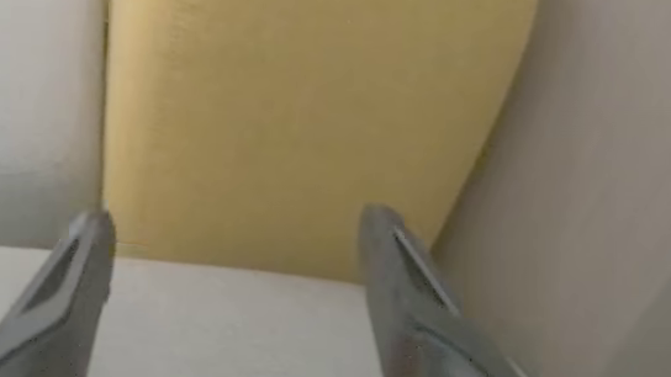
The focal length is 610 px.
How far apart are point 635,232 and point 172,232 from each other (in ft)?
1.126

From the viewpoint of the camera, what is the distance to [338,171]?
1.663 ft

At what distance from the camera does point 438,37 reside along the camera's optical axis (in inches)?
18.47

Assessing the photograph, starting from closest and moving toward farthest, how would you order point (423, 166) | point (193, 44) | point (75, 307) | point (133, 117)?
point (75, 307) → point (193, 44) → point (133, 117) → point (423, 166)

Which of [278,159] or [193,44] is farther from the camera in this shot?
[278,159]

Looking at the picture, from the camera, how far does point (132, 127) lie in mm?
480

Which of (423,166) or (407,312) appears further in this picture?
(423,166)

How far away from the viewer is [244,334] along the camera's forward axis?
372mm

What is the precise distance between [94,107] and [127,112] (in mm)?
208

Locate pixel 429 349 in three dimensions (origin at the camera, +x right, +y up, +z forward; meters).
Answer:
(0.012, -0.021, 0.081)

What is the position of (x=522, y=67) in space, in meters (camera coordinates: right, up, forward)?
(0.158, 0.105, 0.557)

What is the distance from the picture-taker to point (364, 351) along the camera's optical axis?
403 mm

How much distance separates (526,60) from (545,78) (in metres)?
0.031

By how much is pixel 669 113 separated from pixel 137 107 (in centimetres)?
37.6

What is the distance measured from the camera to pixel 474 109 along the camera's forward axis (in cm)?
51.6

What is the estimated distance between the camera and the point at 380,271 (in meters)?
0.097

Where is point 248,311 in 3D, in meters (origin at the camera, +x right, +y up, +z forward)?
(-0.057, -0.081, 0.396)

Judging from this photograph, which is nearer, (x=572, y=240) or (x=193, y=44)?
(x=193, y=44)

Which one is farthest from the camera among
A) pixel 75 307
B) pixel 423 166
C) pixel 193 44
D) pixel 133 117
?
pixel 423 166

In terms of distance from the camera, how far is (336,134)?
19.17 inches

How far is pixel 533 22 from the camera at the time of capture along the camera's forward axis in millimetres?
498

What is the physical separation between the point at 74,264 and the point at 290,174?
40.7cm

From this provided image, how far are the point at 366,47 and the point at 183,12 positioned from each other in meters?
0.136
